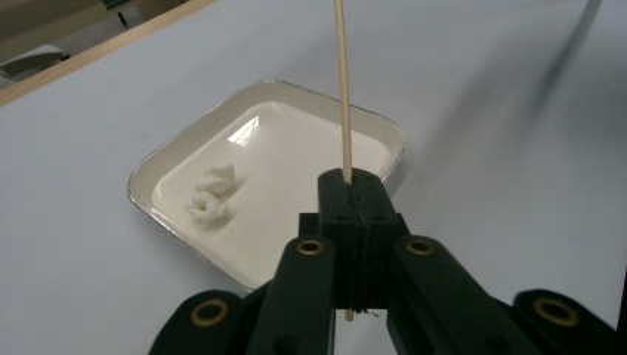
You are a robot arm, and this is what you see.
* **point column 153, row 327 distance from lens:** 6.5 in
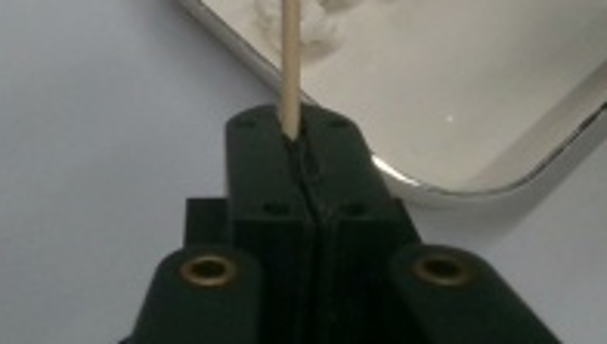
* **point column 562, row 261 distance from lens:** 7.5 in
